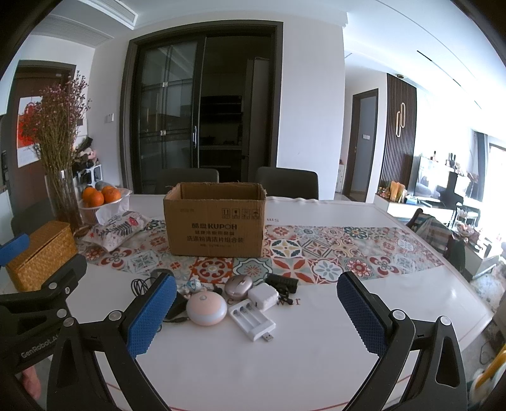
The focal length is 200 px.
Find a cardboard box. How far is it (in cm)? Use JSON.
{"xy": [209, 218], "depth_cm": 41.6}
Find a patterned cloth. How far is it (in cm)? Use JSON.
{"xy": [310, 254], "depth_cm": 49.8}
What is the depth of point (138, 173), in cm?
175.2
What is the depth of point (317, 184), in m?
1.07
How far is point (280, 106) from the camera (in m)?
1.45
